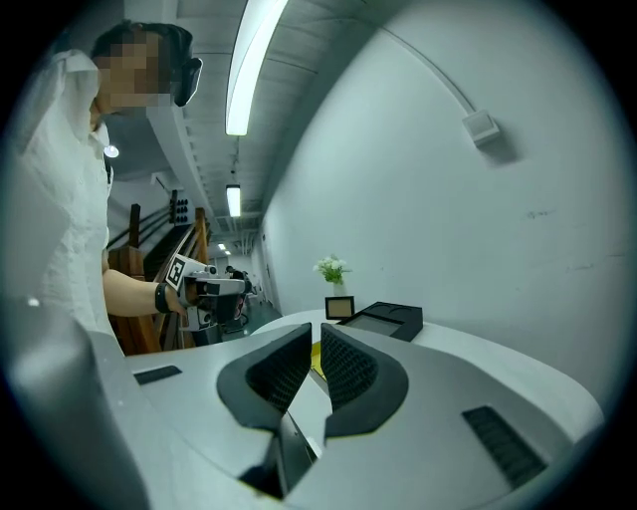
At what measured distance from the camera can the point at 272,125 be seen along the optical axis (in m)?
1.297

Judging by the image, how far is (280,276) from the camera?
244.1 centimetres

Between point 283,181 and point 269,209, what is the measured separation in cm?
91.7

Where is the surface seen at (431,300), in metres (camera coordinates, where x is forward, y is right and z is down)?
(0.462, 0.415, 0.182)

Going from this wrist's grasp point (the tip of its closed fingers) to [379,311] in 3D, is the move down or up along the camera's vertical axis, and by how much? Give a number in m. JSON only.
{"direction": "down", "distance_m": 0.175}

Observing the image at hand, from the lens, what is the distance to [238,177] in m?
2.054

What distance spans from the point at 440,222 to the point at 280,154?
193.2 cm

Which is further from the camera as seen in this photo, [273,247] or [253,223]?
[253,223]

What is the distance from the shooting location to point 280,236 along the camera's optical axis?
82.92 inches

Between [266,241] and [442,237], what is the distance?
10.099ft

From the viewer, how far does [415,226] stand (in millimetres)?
496

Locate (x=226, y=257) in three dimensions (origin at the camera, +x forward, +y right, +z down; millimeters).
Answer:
(3999, -2718, 188)

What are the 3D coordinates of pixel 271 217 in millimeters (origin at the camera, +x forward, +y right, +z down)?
(2424, -802, -563)

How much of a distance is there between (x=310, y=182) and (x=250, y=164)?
52.55 inches

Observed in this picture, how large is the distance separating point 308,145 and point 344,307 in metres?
1.219

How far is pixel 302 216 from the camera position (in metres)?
1.352

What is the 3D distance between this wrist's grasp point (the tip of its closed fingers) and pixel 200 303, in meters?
0.271

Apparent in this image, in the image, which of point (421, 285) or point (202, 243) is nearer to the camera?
point (421, 285)

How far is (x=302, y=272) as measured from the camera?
1.544 m

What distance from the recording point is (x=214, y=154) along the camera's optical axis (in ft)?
4.760

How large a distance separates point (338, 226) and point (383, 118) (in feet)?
2.022

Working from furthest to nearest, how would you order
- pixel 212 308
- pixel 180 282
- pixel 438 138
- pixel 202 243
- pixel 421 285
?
pixel 202 243, pixel 421 285, pixel 438 138, pixel 212 308, pixel 180 282

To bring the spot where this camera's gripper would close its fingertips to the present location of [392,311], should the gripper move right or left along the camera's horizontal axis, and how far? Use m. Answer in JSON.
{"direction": "right", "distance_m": 0.277}

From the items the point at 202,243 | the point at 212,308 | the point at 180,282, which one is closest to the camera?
the point at 180,282

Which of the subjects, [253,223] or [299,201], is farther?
[253,223]

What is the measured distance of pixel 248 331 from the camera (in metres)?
2.391

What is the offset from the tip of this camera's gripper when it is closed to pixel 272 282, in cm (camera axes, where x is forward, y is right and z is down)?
(301.3, -100.1, 62.3)
